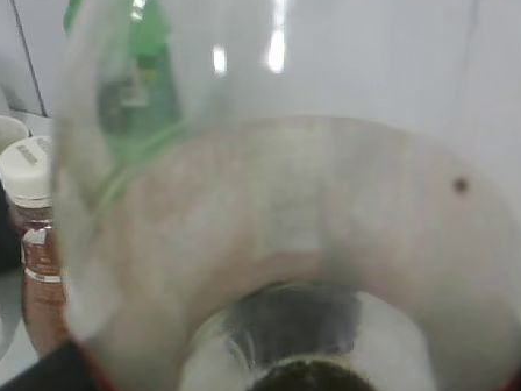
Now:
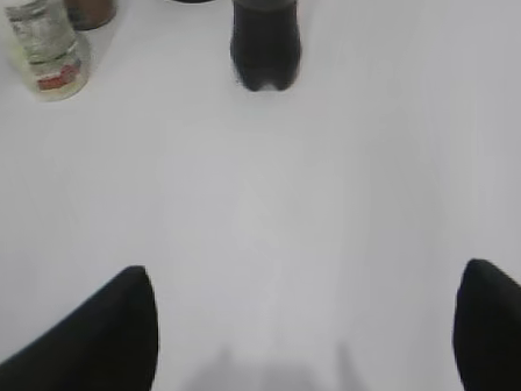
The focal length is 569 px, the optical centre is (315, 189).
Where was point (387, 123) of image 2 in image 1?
out of view
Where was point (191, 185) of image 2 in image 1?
out of view
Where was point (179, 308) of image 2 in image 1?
out of view
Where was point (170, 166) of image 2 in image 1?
out of view
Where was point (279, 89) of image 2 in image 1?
out of view
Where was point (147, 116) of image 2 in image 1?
out of view
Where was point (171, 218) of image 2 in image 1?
out of view
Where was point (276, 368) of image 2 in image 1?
out of view
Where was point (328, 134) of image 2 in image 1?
out of view
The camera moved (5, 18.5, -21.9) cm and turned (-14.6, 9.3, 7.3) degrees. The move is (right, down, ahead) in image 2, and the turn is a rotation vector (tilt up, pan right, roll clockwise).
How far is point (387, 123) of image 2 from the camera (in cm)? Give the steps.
Match in image 1: out of view, so can't triangulate
Depth ≈ 44.3 cm
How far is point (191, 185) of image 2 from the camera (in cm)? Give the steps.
Match in image 1: out of view, so can't triangulate
Depth ≈ 39.9 cm
